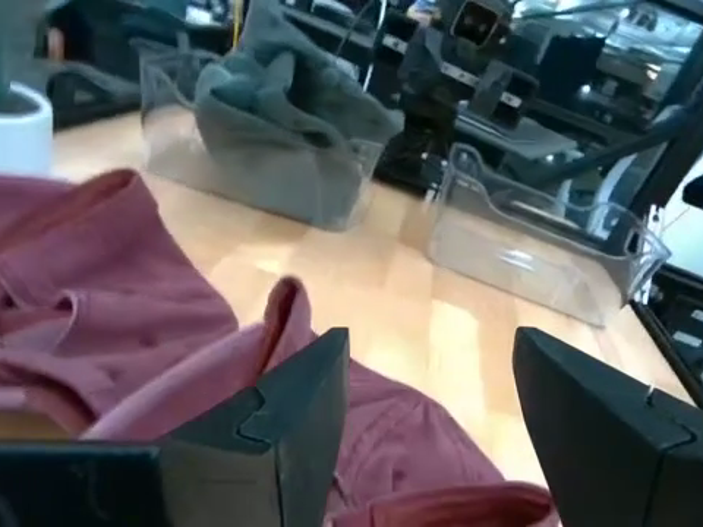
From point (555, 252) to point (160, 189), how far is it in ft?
1.337

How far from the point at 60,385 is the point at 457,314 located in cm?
32.6

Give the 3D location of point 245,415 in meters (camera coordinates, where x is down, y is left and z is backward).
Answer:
(0.021, 0.015, -0.067)

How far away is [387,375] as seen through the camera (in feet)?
1.112

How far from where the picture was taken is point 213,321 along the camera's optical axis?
30.9cm

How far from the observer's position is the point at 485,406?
1.122ft

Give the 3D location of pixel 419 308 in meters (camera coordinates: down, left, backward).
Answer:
(0.041, -0.063, -0.435)

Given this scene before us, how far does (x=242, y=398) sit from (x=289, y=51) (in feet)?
1.300

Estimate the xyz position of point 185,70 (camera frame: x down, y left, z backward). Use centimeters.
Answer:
(-20.6, 17.7, -51.6)

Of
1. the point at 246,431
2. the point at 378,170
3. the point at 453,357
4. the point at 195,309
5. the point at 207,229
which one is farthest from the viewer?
the point at 378,170

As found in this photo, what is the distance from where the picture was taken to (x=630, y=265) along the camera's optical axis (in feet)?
1.559

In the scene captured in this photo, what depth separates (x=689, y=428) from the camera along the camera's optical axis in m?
0.058

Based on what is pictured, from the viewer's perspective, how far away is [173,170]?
50.0cm

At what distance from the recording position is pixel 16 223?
0.280m

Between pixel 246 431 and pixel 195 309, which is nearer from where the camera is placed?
pixel 246 431

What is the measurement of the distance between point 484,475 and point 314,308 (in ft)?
0.601

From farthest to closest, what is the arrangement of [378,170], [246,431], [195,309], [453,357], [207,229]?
[378,170] > [207,229] > [453,357] > [195,309] > [246,431]

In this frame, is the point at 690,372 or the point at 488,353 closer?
the point at 488,353

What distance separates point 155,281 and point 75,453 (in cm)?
31.0

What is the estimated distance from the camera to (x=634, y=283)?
1.598ft

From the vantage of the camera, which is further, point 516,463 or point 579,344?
point 579,344

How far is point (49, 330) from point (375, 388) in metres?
0.187

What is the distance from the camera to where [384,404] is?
0.290m
